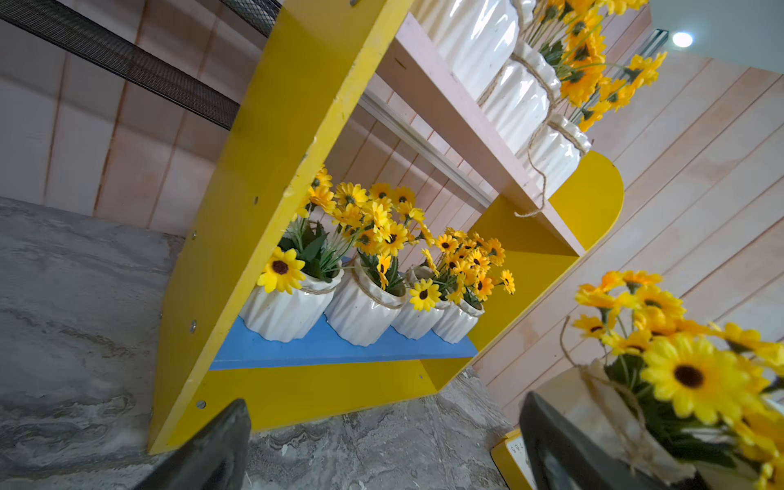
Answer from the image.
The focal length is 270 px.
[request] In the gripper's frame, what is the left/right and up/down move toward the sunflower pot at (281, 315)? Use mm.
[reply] left by 98 mm, then down by 80 mm
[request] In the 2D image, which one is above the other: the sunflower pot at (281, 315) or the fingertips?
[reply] the sunflower pot at (281, 315)
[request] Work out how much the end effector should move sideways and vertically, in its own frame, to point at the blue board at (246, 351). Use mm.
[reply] left by 127 mm, then down by 102 mm
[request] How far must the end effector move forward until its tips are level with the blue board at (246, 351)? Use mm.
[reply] 123 mm
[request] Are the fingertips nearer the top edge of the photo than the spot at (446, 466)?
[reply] yes
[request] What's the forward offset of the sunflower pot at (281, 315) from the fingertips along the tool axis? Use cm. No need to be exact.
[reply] 14 cm
